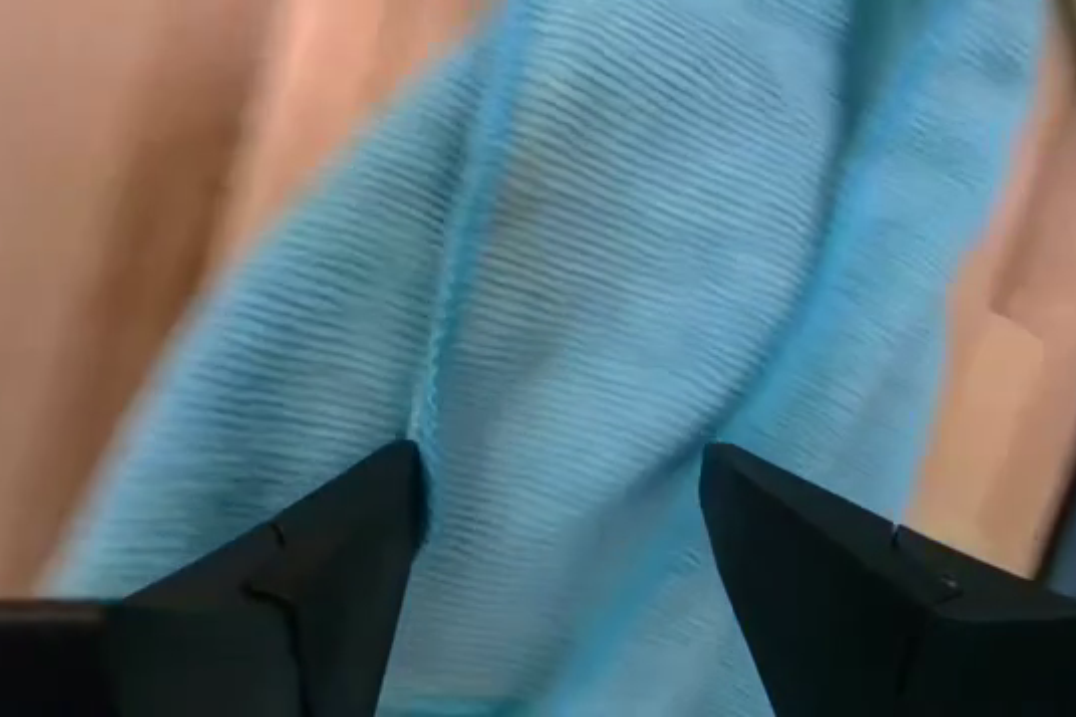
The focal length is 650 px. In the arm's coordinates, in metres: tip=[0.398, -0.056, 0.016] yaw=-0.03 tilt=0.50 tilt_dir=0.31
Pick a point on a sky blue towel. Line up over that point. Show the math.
Sky blue towel: pixel (609, 268)
Where the gripper would land: (554, 463)
Offset right in the image ≈ 0.012 m
Offset up in the image ≈ 0.033 m
Image right, in the arm's axes = (cos(yaw), sin(yaw)) = (cos(-0.03), sin(-0.03)) = (1.000, -0.030)
Image up, in the arm's axes = (-sin(yaw), cos(yaw)) = (0.030, 1.000)
Move = offset right × image right + offset up × image up = 0.012 × (1.000, -0.030) + 0.033 × (0.030, 1.000) = (0.013, 0.033) m
New position = tip + move = (0.398, -0.056) + (0.013, 0.033) = (0.411, -0.023) m
Length of the move = √(0.013² + 0.033²) = 0.035 m
Already lined up (within 0.02 m)? 0.035 ≥ 0.02, so no
